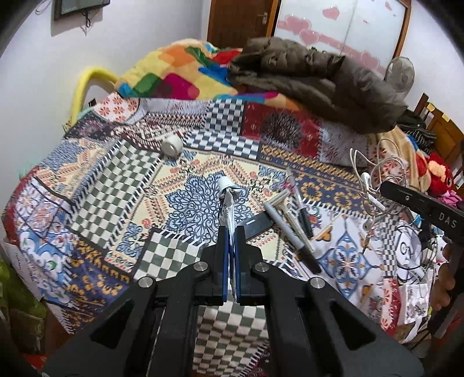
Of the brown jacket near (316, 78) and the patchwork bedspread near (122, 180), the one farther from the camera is the brown jacket.
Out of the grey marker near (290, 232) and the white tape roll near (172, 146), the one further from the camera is the white tape roll.
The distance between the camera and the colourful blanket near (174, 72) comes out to 471 millimeters.
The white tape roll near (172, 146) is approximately 40 millimeters in width.
